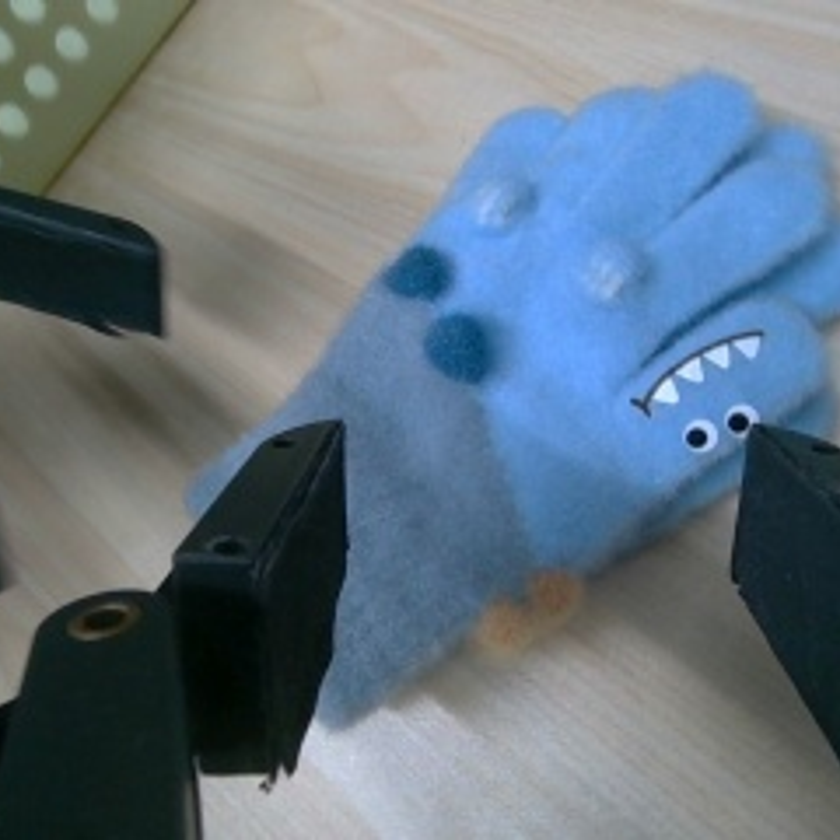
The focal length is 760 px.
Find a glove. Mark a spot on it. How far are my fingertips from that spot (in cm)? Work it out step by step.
Where the fingertips would meet: at (527, 478), depth ~ 11.2 cm
Glove: at (586, 351), depth ~ 13.8 cm
Ahead = object depth - fingertip depth = 13.8 - 11.2 = 2.6 cm
Right of the fingertips ~ 1.3 cm
Down from the fingertips ~ -2.1 cm
Total distance = sqrt(ahead**2 + right**2 + down**2) = sqrt(2.6**2 + 1.3**2 + (-2.1)**2) = 3.6 cm
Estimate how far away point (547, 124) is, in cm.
16.3
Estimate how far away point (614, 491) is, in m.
0.132
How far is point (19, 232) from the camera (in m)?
0.150
